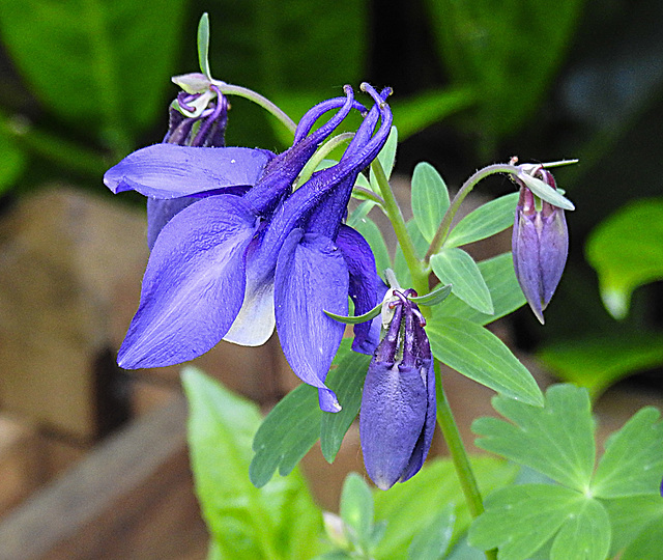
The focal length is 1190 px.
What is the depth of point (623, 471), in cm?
26.9
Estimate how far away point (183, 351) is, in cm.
18.6
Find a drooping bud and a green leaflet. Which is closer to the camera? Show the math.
Drooping bud: pixel (399, 397), depth ≈ 20.1 cm
Green leaflet: pixel (482, 358), depth ≈ 22.3 cm
Compare the depths: 20.1 < 22.3
Closer to the camera: drooping bud
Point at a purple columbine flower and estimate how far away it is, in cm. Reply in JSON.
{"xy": [248, 250], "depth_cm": 20.1}
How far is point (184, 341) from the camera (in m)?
0.187
